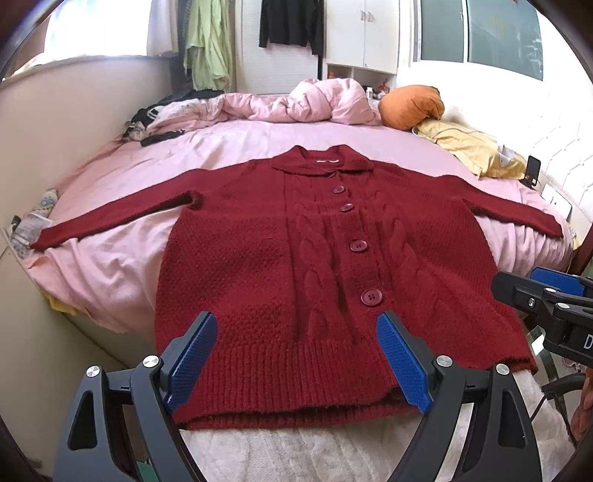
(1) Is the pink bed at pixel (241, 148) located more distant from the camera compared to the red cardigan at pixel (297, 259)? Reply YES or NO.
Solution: YES
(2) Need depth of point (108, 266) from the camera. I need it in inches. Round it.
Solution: 10 inches
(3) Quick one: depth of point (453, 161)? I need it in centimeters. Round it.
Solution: 67 centimeters
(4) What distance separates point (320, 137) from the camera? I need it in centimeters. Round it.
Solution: 77 centimeters
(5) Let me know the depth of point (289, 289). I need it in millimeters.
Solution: 237 millimeters
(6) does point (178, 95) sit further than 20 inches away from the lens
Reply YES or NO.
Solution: YES
